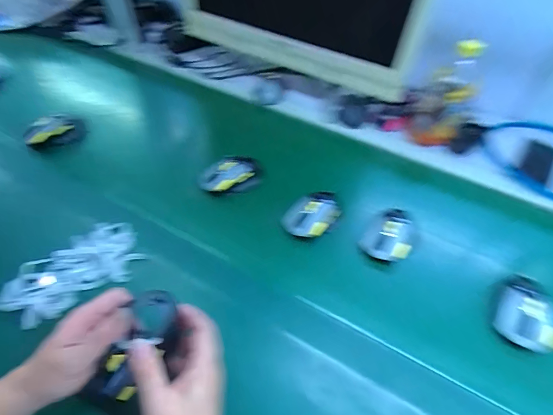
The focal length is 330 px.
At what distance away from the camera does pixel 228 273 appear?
20.15 inches

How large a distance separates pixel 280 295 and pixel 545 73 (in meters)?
0.771

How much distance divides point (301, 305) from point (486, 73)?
0.652 meters

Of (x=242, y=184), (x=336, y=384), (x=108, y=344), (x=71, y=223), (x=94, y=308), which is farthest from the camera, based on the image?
(x=71, y=223)

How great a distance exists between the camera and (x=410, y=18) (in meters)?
0.599

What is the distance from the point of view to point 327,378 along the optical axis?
1.313 ft

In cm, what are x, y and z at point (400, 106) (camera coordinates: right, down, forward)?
(27.1, -22.0, 71.1)

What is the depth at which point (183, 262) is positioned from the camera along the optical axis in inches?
20.19

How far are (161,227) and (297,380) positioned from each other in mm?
325

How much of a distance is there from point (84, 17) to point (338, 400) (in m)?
1.375

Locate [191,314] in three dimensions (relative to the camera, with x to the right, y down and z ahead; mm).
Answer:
(-94, 118, 360)

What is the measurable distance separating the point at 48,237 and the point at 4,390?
0.499m

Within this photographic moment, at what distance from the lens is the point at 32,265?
18.60 inches

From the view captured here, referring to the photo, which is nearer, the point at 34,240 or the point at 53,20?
the point at 34,240

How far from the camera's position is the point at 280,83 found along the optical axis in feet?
2.574

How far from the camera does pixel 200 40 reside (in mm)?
889

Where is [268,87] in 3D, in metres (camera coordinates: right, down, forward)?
(-0.019, -0.291, 0.792)

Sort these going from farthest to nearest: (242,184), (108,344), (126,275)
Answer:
1. (242,184)
2. (126,275)
3. (108,344)

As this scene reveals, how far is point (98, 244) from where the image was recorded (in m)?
0.492

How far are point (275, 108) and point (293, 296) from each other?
45.9 centimetres

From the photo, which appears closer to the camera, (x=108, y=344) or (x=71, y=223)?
(x=108, y=344)

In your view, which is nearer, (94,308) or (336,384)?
(94,308)

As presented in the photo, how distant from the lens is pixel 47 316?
16.83 inches
